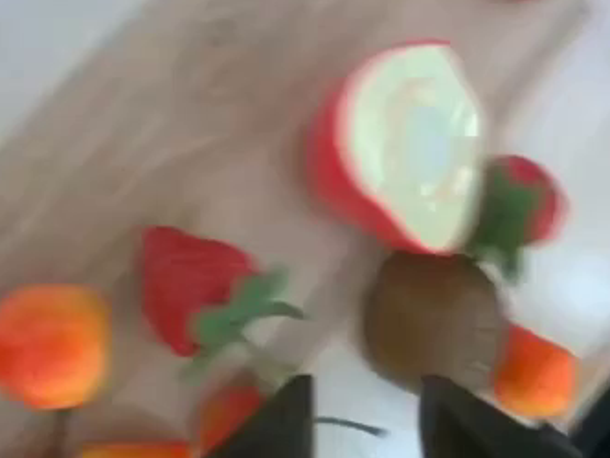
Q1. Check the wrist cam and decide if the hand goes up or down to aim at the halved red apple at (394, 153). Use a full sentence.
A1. To point straight at the halved red apple at (394, 153), the robot's hand shifts in its camera picture up.

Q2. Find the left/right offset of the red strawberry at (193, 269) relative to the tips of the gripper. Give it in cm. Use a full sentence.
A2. With respect to the gripper tips, the lateral displacement of the red strawberry at (193, 269) is 4.1 centimeters to the left.

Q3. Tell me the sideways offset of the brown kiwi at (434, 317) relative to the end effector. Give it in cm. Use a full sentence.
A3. The lateral offset of the brown kiwi at (434, 317) from the gripper fingertips is 2.3 centimeters to the right.

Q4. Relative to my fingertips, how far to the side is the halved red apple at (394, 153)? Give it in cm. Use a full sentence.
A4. The lateral offset of the halved red apple at (394, 153) from the gripper fingertips is 0.8 centimeters to the right.

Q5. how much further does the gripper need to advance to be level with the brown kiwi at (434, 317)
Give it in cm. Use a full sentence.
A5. Projected onto the approach axis, the distance from the fingertips to the brown kiwi at (434, 317) comes to 6.5 centimeters.

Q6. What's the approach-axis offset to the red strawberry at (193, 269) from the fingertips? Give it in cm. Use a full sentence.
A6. In the gripper's forward direction, the gap from the tips to the red strawberry at (193, 269) measures 3.9 centimeters.

